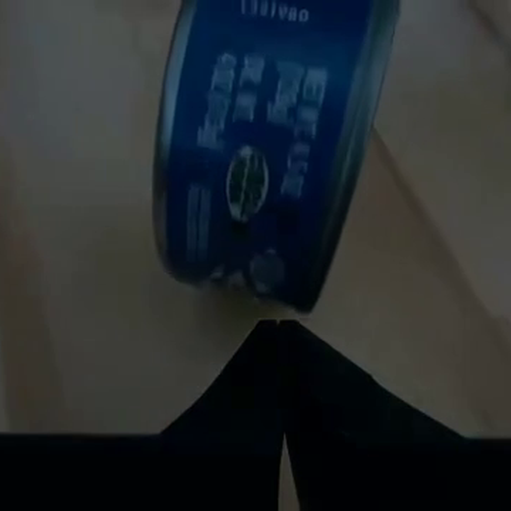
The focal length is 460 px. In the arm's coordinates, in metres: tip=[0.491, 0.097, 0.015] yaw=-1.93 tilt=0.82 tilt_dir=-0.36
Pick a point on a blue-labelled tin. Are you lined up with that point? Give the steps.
Blue-labelled tin: at (277, 66)
Spot straight below the gripper: (279, 336)
Offset right in the picture ≈ -0.004 m
Offset up in the picture ≈ 0.026 m
Picture right, in the arm's axes = (cos(yaw), sin(yaw)) = (cos(-1.93), sin(-1.93)) = (-0.352, -0.936)
Picture up, in the arm's axes = (-sin(yaw), cos(yaw)) = (0.936, -0.352)
Move = offset right · picture right + offset up · picture up = -0.004 · (-0.352, -0.936) + 0.026 · (0.936, -0.352) = (0.026, -0.005) m
Target = tip + move = (0.491, 0.097) + (0.026, -0.005) = (0.517, 0.092) m
Distance to move = √(0.026² + (-0.005)²) = 0.026 m
Lined up (within 0.02 m)? 0.026 ≥ 0.02, so no
